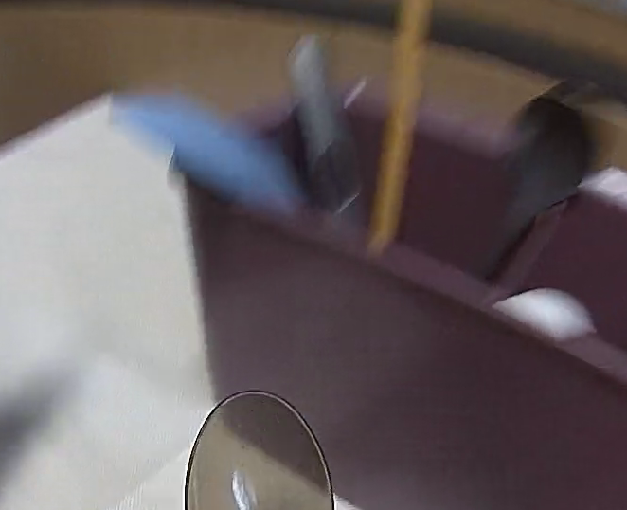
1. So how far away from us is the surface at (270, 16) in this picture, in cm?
38.2 cm
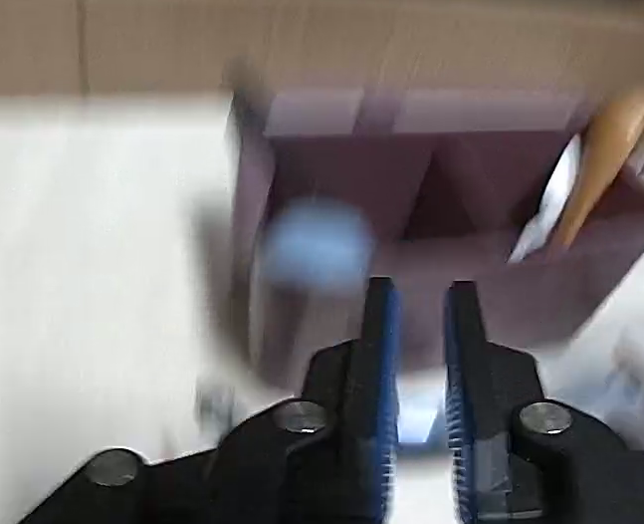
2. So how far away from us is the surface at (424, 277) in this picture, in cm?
20.5 cm
